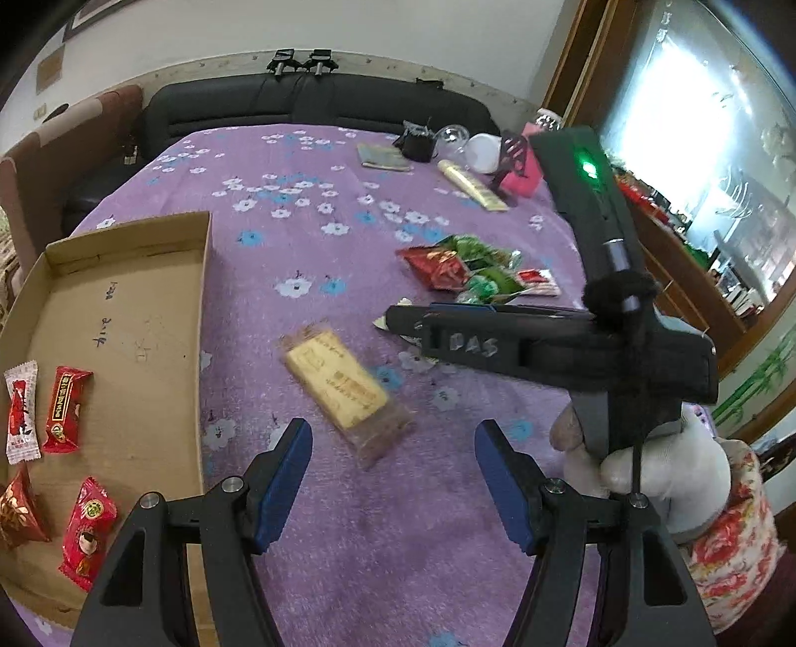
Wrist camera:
After turning this image a quarter turn counterclockwise, is the long yellow packet located at (473, 184) below or above the yellow snack bar?

above

One person says the long yellow packet located at (473, 184) is left of the yellow snack bar in the camera view; another says right. Which word did the correct person use: right or left?

right

Would an on-camera flash light the yellow snack bar more strongly than the long yellow packet located at (473, 184)?

yes

Suppose a laser rangefinder on the camera measures both. Which reflection returns later, the yellow snack bar or the booklet?

the booklet

